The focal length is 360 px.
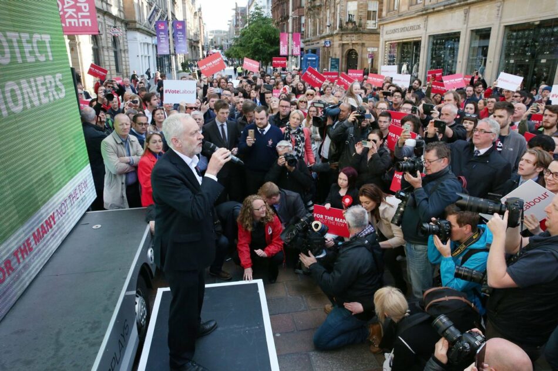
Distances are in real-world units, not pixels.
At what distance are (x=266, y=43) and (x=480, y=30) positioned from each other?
23446 millimetres

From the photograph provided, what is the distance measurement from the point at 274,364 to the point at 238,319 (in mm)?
686

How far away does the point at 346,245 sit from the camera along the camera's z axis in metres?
3.66

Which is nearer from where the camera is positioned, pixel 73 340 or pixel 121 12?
pixel 73 340

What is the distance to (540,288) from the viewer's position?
2.42m

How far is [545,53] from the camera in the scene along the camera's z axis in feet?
44.3

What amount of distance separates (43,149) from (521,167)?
16.0 ft

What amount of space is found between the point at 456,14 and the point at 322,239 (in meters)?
19.4

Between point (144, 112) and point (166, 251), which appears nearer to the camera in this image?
point (166, 251)

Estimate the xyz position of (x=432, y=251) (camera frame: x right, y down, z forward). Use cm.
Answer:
(153, 66, 363)

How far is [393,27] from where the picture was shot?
2591 cm

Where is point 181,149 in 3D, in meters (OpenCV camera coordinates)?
(-0.71, -0.26, 2.63)

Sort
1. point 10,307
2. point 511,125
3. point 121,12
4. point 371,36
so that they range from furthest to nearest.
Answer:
point 371,36 → point 121,12 → point 511,125 → point 10,307

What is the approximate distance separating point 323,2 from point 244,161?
44.6 m

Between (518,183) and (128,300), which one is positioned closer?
(128,300)

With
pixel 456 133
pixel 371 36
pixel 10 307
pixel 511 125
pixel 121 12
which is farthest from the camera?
pixel 371 36

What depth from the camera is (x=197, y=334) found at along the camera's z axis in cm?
315

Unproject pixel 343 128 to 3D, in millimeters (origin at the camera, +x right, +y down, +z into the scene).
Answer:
(990, -869, 5527)

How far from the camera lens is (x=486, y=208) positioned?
9.09 feet

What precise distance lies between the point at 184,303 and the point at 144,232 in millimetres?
1548

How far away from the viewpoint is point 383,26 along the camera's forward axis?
2775 centimetres

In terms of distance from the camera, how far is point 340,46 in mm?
38438

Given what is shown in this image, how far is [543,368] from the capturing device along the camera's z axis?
3.08 meters
